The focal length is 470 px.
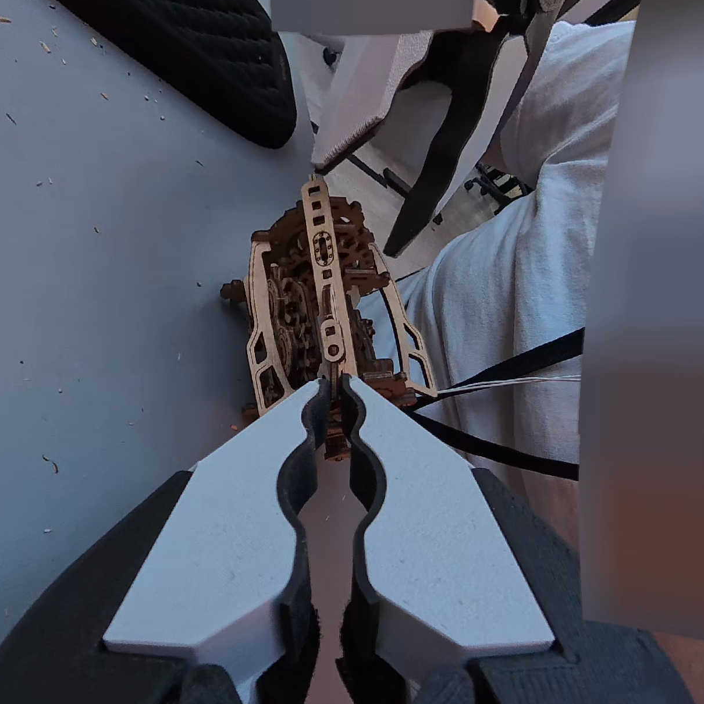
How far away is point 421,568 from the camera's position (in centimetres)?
7.0

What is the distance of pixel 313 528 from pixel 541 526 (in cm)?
14.6

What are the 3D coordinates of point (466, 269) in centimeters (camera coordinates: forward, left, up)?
(37.1, -8.7, 5.6)

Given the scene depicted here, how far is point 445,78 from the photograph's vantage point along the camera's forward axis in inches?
9.08

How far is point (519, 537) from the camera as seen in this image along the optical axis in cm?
7.6

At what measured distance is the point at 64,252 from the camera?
0.175 m

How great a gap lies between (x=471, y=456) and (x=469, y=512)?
0.257 m

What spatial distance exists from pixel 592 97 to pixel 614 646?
1.353 feet

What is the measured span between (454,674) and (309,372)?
12.8 centimetres

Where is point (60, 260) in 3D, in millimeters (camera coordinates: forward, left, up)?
(172, 103, 30)

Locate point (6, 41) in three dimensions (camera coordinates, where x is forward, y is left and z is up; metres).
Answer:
(0.199, 0.133, 0.116)

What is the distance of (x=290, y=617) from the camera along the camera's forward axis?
0.215ft

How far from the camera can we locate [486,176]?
11.974 feet

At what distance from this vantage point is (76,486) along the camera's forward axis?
13.8cm

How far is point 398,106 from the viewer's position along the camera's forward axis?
0.801 feet

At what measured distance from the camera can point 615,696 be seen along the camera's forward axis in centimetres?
5.3
